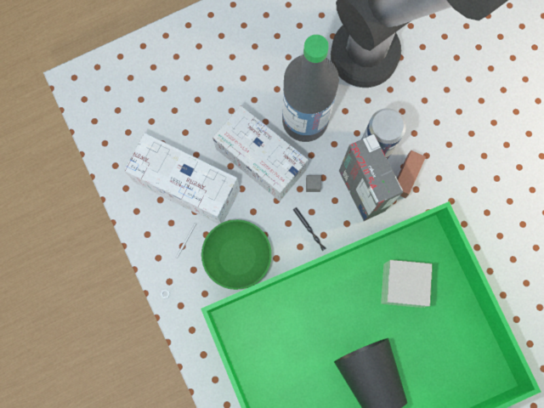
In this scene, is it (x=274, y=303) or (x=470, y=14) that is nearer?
(x=470, y=14)

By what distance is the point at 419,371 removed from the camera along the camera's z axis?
3.540ft

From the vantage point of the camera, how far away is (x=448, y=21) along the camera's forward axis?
3.884 ft

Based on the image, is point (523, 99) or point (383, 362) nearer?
point (383, 362)

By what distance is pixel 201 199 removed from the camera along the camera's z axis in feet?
3.404

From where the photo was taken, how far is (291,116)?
1040 millimetres

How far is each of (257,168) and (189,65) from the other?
0.236m

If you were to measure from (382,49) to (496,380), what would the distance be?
53.2 centimetres

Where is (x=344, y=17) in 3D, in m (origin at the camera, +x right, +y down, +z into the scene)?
(0.103, -0.264, 1.002)

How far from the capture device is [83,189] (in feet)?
6.180

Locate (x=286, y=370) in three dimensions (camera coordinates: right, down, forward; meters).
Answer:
(0.021, 0.254, 1.079)

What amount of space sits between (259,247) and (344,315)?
0.553 feet

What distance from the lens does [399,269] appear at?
1.045 meters

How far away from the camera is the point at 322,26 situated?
1.183 meters

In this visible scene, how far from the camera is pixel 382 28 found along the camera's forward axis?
0.961 meters

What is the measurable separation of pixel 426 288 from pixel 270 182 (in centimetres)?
27.8
